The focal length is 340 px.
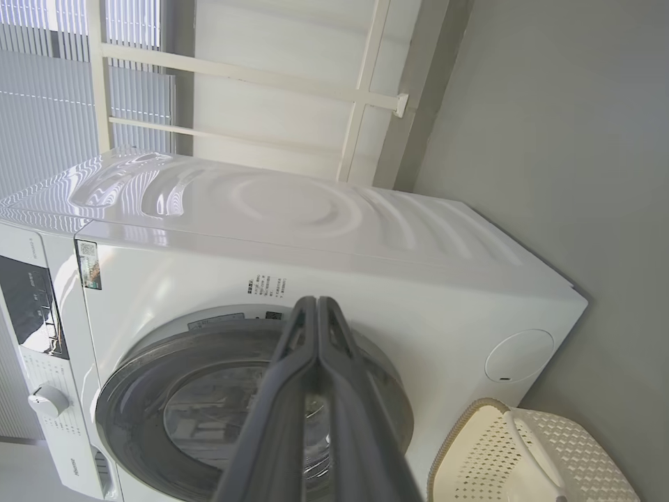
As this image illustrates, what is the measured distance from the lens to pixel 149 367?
398mm

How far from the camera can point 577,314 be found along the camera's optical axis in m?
0.522

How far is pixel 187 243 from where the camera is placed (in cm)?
40.6

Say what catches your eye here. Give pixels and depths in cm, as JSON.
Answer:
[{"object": "control panel", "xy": [28, 306], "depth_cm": 40.2}, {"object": "knob", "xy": [48, 400], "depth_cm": 45.3}]

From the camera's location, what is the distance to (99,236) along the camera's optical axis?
0.377 m

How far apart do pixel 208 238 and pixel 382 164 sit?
0.900 metres

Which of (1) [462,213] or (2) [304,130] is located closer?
(1) [462,213]

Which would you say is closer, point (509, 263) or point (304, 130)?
point (509, 263)

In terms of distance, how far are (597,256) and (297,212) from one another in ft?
1.480

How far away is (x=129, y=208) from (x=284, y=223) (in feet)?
0.721

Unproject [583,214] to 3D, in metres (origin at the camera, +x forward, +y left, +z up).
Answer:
(0.547, -0.376, 0.054)

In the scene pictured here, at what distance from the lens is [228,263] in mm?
396

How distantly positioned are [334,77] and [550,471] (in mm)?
1208

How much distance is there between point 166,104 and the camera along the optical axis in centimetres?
114.1

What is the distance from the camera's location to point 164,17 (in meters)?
1.039

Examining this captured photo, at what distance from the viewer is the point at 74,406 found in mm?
474

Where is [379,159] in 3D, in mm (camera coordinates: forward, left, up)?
(1228, -151, 315)

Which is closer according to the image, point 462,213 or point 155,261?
point 155,261
